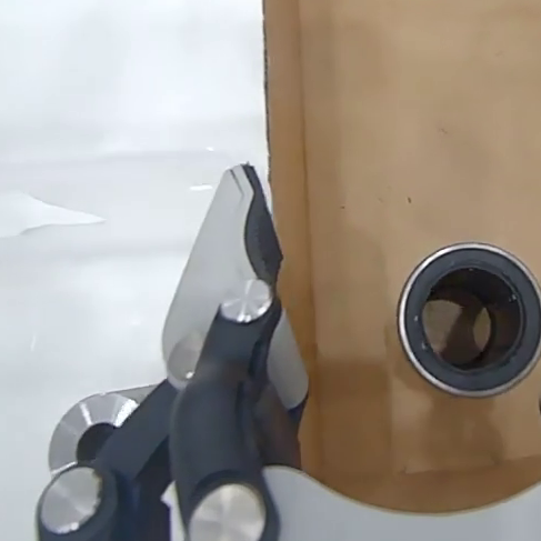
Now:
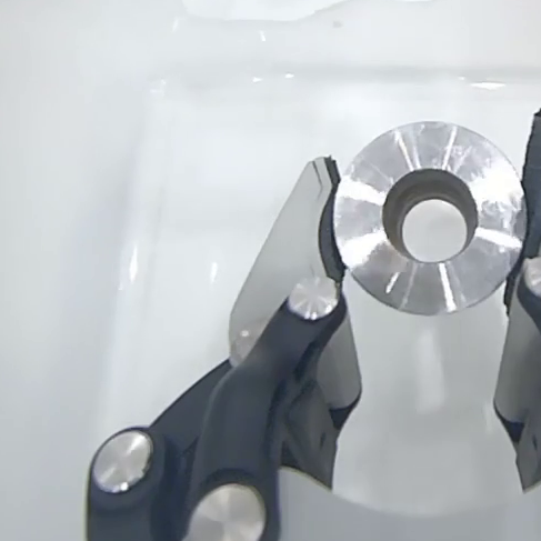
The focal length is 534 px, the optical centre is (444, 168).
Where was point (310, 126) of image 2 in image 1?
[51, 300]
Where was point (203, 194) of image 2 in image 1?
out of view
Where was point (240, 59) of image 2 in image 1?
out of view
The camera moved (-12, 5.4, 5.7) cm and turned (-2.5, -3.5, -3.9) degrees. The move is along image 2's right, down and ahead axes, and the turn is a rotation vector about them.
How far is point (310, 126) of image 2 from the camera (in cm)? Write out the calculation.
Same point in image 1: (51, 300)
Lens distortion: small
With the camera's turn undone = (51, 300) rotated by (2.5, 3.5, 3.9) degrees = (95, 246)
Disparity in x = 95 - 310 = -215 px
Pixels from centre = 95 - 444 = -349 px
Depth = (focal length × move right - pixels from centre × move ahead) / disparity = (534 × (-12) - (-349) × 5.7) / (-215) = (-6408 - (-1989.3)) / (-215) = -4418.7 / (-215) = 20.6 cm
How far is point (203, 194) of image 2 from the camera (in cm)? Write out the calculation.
Same point in image 1: out of view, so can't triangulate
Depth by eye ≈ 19.5 cm
